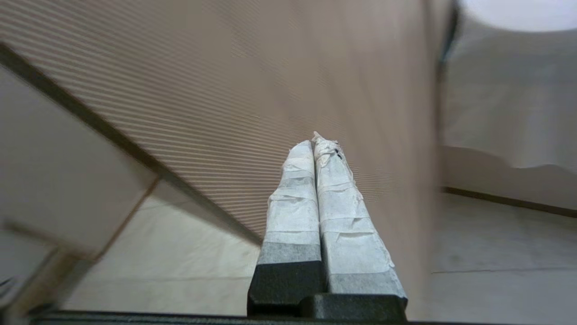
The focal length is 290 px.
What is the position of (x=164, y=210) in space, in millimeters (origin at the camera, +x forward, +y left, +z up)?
(1363, 585, -216)

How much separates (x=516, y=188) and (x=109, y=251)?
158.3 centimetres

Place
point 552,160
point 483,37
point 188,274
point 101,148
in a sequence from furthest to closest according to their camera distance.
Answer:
point 101,148 > point 188,274 > point 552,160 > point 483,37

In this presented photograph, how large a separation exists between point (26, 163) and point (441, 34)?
4.586ft

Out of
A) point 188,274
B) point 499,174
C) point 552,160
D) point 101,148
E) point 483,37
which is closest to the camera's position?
point 483,37

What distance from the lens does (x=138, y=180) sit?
1.447 metres

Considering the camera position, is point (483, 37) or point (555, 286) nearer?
point (483, 37)

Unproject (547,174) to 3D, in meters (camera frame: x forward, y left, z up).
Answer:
(0.602, -0.534, -0.020)

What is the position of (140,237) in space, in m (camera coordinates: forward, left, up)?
(1.324, 0.680, -0.331)

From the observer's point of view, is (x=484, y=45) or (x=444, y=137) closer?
(x=484, y=45)

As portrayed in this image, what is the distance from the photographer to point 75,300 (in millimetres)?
1267

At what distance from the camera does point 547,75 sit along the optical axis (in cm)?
44.4

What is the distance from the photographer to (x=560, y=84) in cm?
44.2

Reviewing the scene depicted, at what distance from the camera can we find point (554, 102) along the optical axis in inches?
18.40

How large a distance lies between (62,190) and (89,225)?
8.03 inches

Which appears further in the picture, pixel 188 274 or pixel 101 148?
pixel 101 148

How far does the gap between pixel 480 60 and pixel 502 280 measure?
510mm

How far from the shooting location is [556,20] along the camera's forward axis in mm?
417

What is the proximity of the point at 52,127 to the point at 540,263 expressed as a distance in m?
1.614

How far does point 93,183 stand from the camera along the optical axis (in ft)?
4.236

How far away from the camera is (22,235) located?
3.804 ft

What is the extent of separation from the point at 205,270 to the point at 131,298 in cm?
35.4

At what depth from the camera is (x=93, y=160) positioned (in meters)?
1.273
